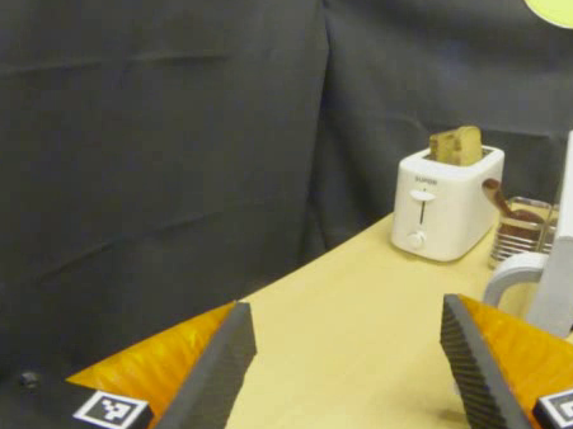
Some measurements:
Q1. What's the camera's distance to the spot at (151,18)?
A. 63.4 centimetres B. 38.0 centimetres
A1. A

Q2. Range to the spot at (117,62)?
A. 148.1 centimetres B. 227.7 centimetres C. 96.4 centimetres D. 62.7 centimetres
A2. D

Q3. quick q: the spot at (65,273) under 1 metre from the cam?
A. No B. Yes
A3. B

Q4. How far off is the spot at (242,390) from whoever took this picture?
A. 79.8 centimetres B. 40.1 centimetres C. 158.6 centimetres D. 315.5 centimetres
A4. B

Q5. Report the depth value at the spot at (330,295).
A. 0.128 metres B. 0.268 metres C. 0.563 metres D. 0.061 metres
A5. C

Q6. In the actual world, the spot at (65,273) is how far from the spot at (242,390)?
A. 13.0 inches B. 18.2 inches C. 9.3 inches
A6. B

